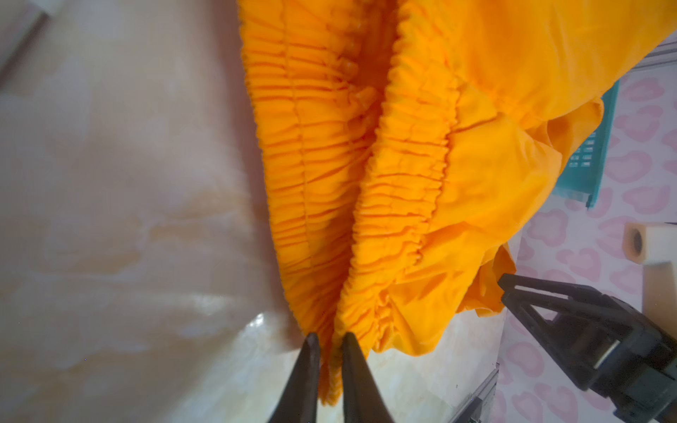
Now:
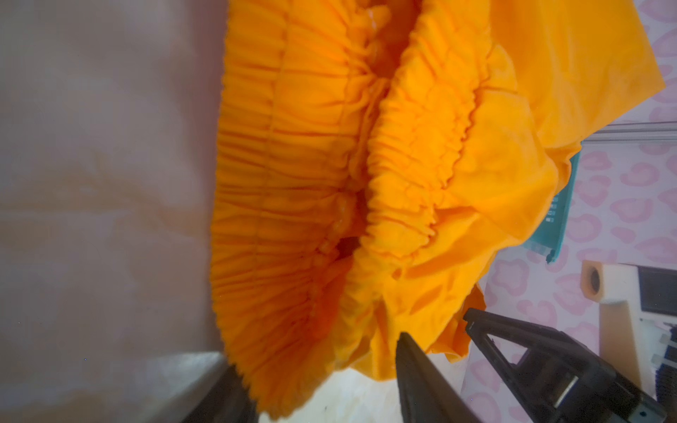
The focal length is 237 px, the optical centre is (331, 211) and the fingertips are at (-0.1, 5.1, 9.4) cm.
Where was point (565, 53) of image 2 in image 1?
[575, 4]
